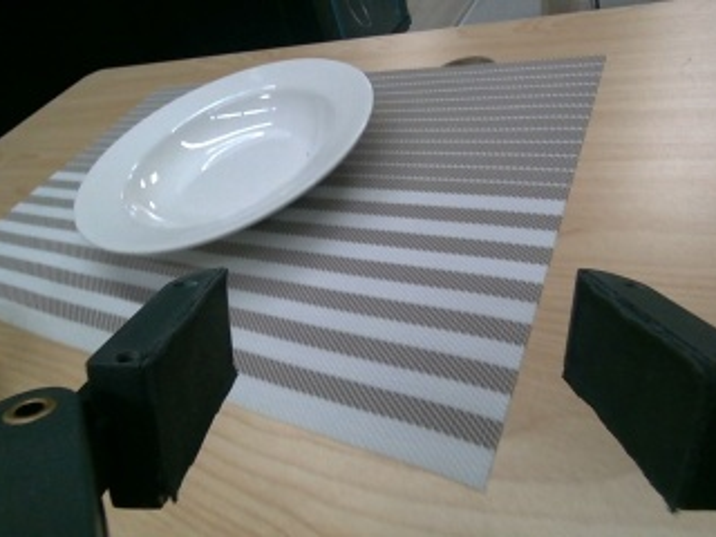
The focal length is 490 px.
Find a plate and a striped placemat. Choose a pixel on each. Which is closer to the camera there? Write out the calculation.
Plate: at (229, 151), depth ≈ 37.5 cm
Striped placemat: at (388, 274), depth ≈ 24.7 cm
Compare the depths: 24.7 < 37.5
Closer: striped placemat
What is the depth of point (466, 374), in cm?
19.6
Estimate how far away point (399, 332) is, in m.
0.220
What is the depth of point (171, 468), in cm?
7.0
